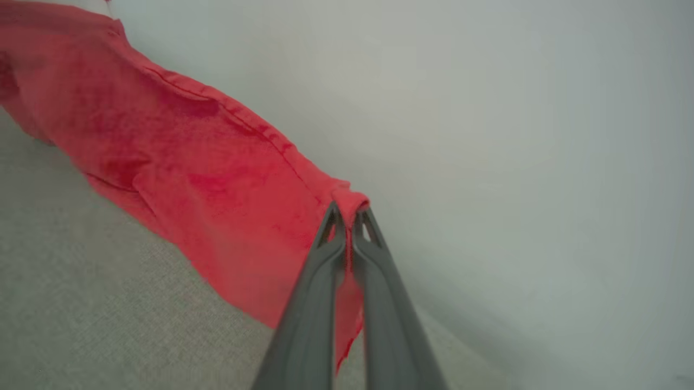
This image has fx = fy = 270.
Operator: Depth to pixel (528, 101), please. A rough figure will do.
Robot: The depth is 248 mm.
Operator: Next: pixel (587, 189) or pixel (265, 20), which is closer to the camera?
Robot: Pixel (587, 189) is closer.
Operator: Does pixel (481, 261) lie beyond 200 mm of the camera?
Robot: yes
